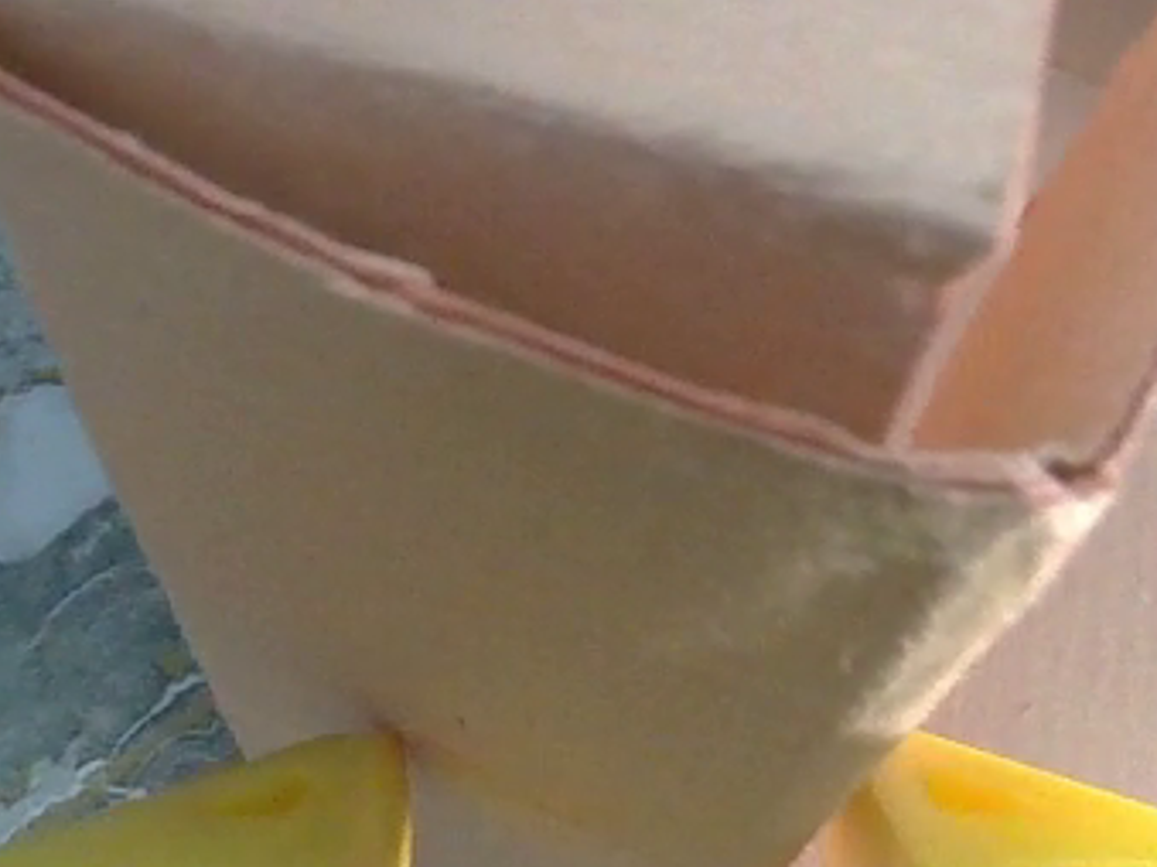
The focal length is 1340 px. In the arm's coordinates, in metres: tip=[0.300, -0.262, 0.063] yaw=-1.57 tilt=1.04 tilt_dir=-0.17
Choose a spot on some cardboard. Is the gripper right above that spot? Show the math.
Cardboard: at (486, 42)
Where the gripper would land: (608, 803)
Gap right in the picture: about -0.021 m
Gap up in the picture: about 0.011 m
Picture right, in the arm's axes = (cos(yaw), sin(yaw)) = (cos(-1.57), sin(-1.57)) = (0.001, -1.000)
Picture up, in the arm's axes = (-sin(yaw), cos(yaw)) = (1.000, 0.001)
Move = gap right * picture right + gap up * picture up = -0.021 * (0.001, -1.000) + 0.011 * (1.000, 0.001) = (0.011, 0.021) m
Goal = tip + move = (0.300, -0.262) + (0.011, 0.021) = (0.311, -0.241) m
Distance to move = sqrt(0.011^2 + 0.021^2) = 0.024 m
Lined up (within 0.02 m)? 0.024 >= 0.02, so no
